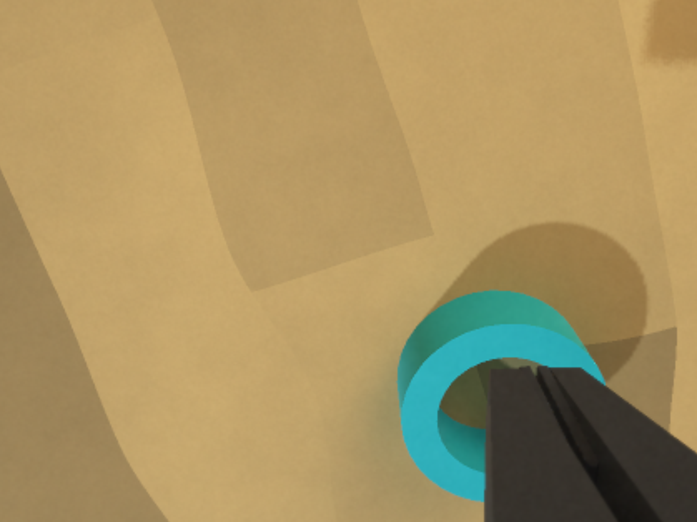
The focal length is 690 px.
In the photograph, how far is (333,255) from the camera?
0.555ft

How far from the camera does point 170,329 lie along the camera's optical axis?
0.177m

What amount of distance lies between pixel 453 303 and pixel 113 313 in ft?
0.279

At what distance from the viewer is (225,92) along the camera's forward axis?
156 mm

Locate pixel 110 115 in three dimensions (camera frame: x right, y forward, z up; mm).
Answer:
(-54, 158, 33)

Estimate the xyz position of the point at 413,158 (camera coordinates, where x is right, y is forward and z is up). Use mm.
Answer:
(15, 160, 24)

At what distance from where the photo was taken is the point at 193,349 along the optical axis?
17.9 cm

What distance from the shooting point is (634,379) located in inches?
7.10

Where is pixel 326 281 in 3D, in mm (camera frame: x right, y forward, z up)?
(-5, 172, -5)

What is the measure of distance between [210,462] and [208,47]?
110 mm

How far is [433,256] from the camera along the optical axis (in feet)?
0.555

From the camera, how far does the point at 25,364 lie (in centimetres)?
18.1

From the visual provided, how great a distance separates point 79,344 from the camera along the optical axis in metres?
0.179

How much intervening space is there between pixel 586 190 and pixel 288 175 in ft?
0.232

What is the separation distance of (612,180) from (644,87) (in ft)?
0.073

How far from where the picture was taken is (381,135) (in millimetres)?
159
